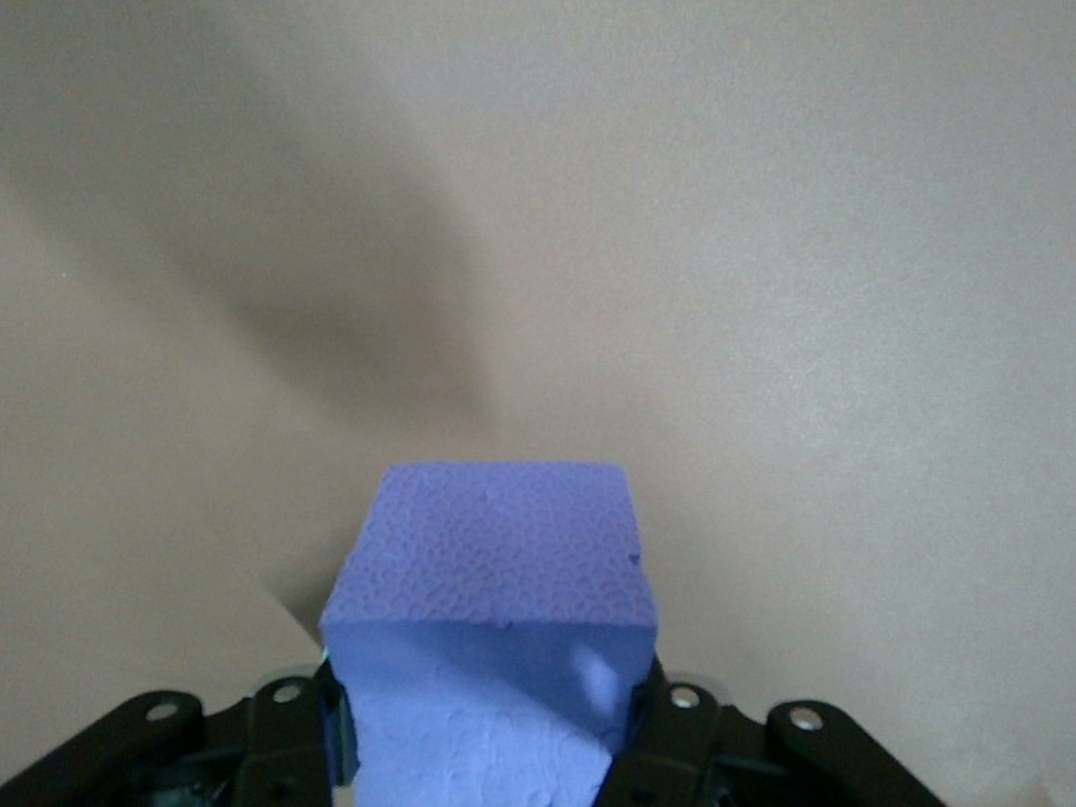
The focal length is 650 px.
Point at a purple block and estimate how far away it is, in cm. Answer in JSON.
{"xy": [491, 617], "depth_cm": 11.3}
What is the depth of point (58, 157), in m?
0.227
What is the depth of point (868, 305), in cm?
24.8
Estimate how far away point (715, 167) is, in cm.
22.8
